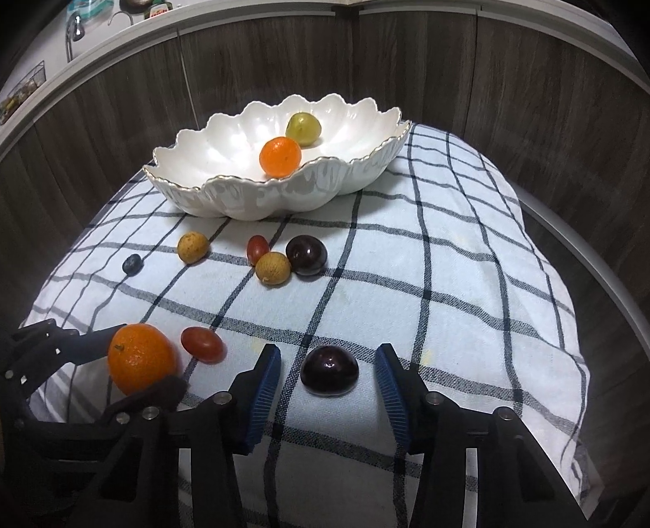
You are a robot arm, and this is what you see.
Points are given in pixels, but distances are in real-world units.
the point at (318, 167) to the point at (191, 282) dist:
5 inches
shallower of the point at (387, 149) and the point at (318, 167):
the point at (318, 167)
the point at (454, 113) camera distance:
16 inches
est. distance the point at (454, 113) to the point at (387, 149):
15 inches
the point at (367, 293) distance to camera:
6 inches
